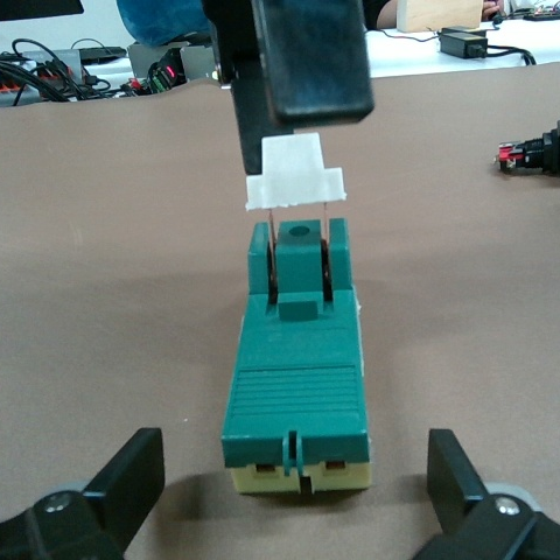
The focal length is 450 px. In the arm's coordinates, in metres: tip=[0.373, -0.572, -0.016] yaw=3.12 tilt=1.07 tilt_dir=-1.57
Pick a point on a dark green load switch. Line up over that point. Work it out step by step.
Dark green load switch: at (296, 375)
Going straight down, the gripper lands at: (294, 456)
Error right in the image ≈ 0.004 m
Error up in the image ≈ 0.004 m
Image right, in the arm's axes = (cos(yaw), sin(yaw)) = (cos(3.12), sin(3.12)) = (-1.000, 0.022)
Image up, in the arm's axes = (-sin(yaw), cos(yaw)) = (-0.022, -1.000)
Move = error right · image right + error up · image up = 0.004 · (-1.000, 0.022) + 0.004 · (-0.022, -1.000) = (-0.004, -0.004) m
Goal = tip + move = (0.373, -0.572) + (-0.004, -0.004) = (0.369, -0.576) m
Length of the move = √((-0.004)² + (-0.004)²) = 0.006 m
Lined up to begin with (within 0.02 m)? 0.006 < 0.02, so yes
